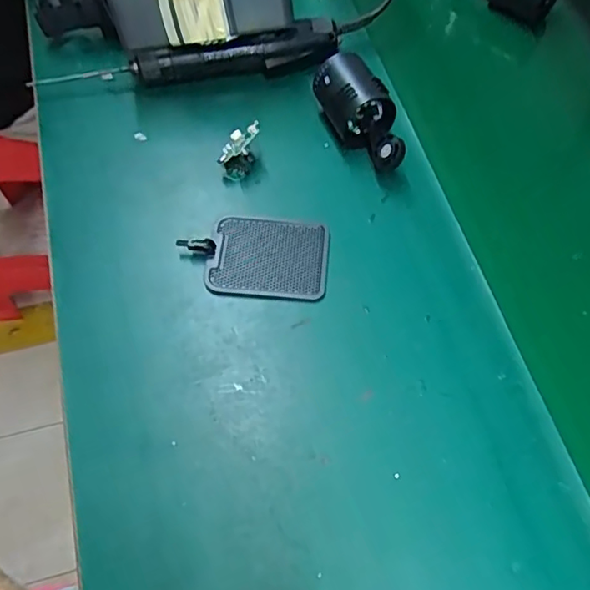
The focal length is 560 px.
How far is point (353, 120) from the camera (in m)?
0.487
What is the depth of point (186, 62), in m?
0.525
